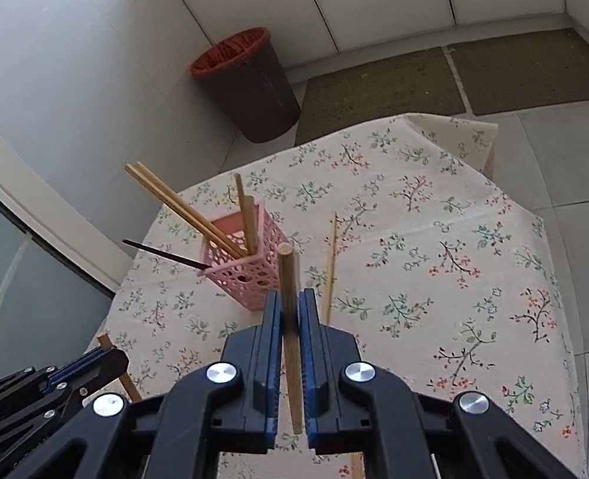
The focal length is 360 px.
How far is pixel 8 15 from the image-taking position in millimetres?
453

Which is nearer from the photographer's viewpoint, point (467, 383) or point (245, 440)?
point (245, 440)

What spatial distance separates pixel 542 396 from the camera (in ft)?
0.785

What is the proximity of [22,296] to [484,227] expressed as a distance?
62.4cm

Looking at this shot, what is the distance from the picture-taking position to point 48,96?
0.578 metres

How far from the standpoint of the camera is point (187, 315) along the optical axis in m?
0.471

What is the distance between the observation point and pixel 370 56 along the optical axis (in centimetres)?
108.8

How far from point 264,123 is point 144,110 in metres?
0.366

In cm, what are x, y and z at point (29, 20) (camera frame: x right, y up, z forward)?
(-55.7, 44.4, 50.4)

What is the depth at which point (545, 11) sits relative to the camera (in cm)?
76.8

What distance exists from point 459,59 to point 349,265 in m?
0.905

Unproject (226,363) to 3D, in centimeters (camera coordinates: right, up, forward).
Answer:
(-1.6, -3.0, 8.3)

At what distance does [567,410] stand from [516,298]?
0.123 meters

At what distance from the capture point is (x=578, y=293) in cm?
47.7

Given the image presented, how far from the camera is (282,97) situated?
1022 millimetres

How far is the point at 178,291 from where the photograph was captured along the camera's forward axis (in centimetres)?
50.7

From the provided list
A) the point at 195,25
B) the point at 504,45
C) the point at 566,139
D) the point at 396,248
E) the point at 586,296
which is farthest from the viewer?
the point at 195,25

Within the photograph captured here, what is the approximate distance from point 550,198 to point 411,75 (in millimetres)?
601

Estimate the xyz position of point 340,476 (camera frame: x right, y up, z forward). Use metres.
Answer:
(0.042, -0.217, 0.280)

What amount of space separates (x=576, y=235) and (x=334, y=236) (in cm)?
48.3

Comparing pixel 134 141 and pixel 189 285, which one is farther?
pixel 134 141

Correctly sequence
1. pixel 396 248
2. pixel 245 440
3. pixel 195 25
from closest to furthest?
pixel 245 440
pixel 396 248
pixel 195 25

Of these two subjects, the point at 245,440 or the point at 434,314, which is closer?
the point at 245,440
